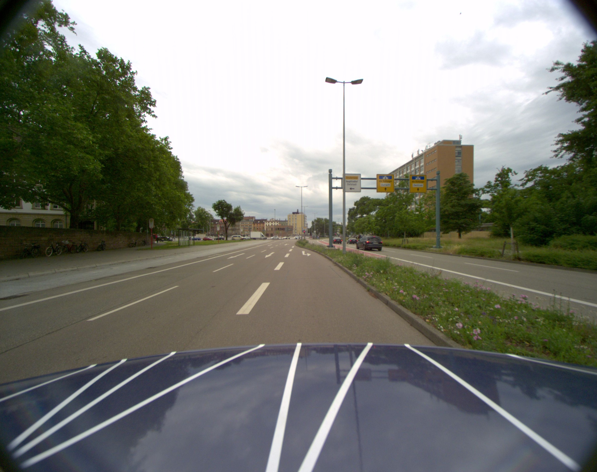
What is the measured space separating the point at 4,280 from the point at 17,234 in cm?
899

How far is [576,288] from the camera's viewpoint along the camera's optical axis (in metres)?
6.62

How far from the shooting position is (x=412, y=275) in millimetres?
6941

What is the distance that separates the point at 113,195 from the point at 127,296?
83.0ft

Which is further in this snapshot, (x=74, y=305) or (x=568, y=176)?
(x=568, y=176)

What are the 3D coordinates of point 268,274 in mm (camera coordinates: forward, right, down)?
(9592, -1410, 1634)

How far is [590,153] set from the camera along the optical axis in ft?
47.0

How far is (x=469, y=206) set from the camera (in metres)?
34.7

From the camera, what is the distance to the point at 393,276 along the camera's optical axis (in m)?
6.96

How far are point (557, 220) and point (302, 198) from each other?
1411 inches

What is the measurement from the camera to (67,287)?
811cm

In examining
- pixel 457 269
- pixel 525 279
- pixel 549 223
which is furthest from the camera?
pixel 549 223

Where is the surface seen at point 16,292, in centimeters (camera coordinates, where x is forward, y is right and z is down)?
(738, -997, 190)

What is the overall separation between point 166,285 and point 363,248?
62.9 feet

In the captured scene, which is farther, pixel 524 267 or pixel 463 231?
pixel 463 231

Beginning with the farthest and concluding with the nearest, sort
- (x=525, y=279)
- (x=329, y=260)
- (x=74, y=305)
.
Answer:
(x=329, y=260), (x=525, y=279), (x=74, y=305)

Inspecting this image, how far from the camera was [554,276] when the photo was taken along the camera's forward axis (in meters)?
8.78

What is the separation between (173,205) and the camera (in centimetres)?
2654

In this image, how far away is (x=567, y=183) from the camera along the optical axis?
2453 cm

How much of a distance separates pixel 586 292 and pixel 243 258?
16.9m

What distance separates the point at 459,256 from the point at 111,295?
825 inches

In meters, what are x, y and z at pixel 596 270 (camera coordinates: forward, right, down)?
(8.85, 12.54, 1.37)

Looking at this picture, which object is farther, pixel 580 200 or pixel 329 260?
pixel 580 200
